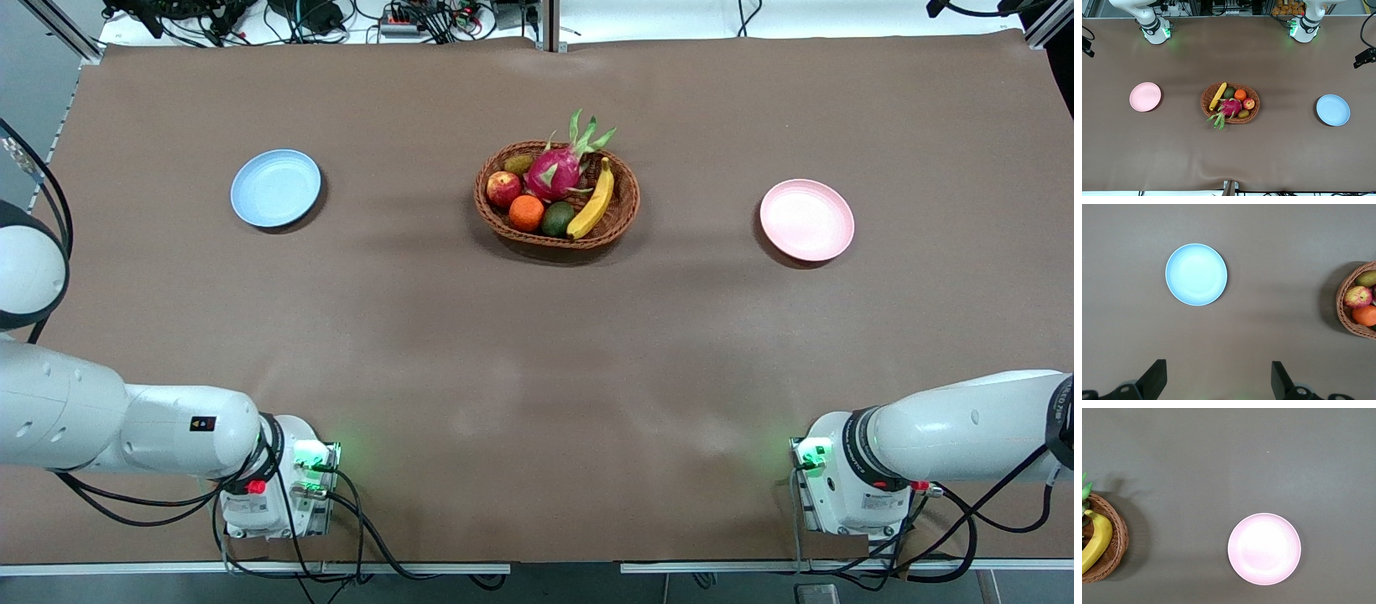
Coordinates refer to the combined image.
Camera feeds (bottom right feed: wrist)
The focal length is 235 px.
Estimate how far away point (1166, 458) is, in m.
0.642
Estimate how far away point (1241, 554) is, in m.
0.649
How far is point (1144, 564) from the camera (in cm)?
67.0
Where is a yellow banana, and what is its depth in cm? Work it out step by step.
Pixel: (1091, 547)
Edge pixels: (1082, 574), (1101, 515)
Apparent span = sqrt((1101 - 1082)**2 + (574 - 515)**2) = 62 px
True span ~ 16.2 cm
Depth = focal length * true span / apparent span = 235 * 16.2 / 62 = 61.4 cm
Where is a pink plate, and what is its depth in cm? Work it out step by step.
Pixel: (1265, 550)
Edge pixels: (1238, 523), (1290, 575)
Apparent span = sqrt((1290 - 1238)**2 + (575 - 523)**2) = 74 px
True span ~ 19.9 cm
Depth = focal length * true span / apparent span = 235 * 19.9 / 74 = 63.2 cm
